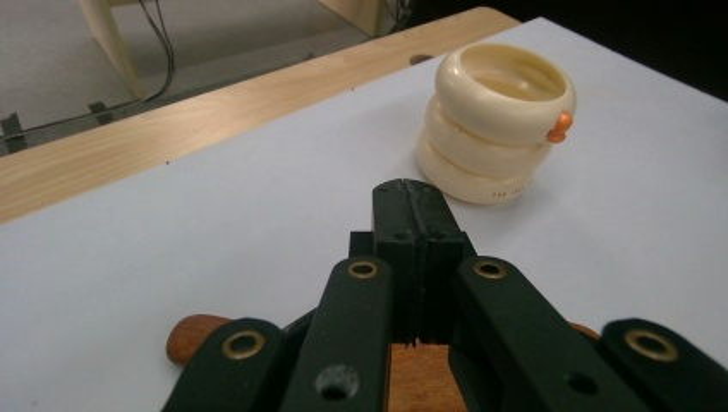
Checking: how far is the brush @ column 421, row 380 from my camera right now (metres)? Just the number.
0.215
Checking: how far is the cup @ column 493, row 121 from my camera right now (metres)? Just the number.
0.248
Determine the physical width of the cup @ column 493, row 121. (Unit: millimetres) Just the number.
96
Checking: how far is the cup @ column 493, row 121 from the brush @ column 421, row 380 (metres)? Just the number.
0.170
